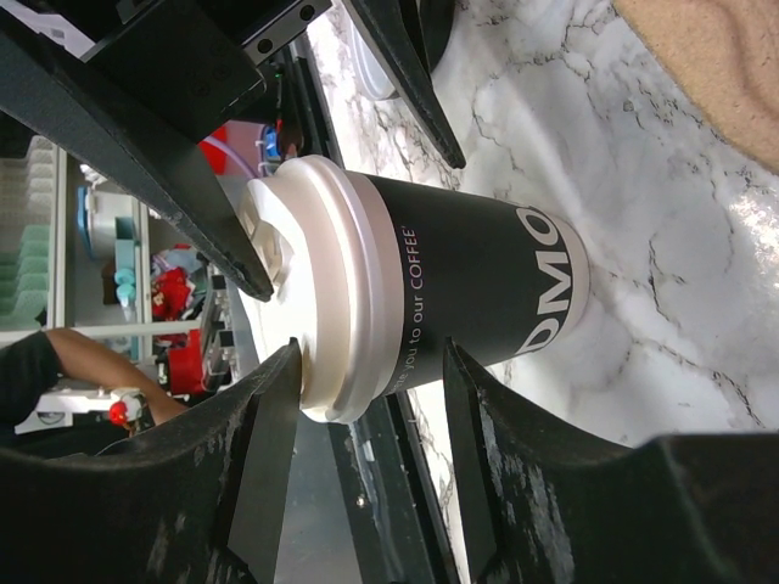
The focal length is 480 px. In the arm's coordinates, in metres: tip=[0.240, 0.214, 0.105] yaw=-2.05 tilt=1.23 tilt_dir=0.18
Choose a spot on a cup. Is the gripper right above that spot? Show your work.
Cup: pixel (385, 268)
Going straight down, the gripper lands at: (516, 342)
Error right in the image ≈ 0.015 m, ignoring height (the point only appears left of the landing spot because of the viewpoint)
Error up in the image ≈ 0.028 m
Image right, in the arm's axes = (cos(yaw), sin(yaw)) = (cos(-2.05), sin(-2.05)) = (-0.461, -0.887)
Image up, in the arm's axes = (-sin(yaw), cos(yaw)) = (0.887, -0.461)
Move = error right · image right + error up · image up = 0.015 · (-0.461, -0.887) + 0.028 · (0.887, -0.461) = (0.018, -0.026) m
Goal = tip + move = (0.240, 0.214) + (0.018, -0.026) = (0.258, 0.188) m
Distance to move = √(0.018² + (-0.026)²) = 0.032 m
Lined up (within 0.02 m)? 0.032 ≥ 0.02, so no
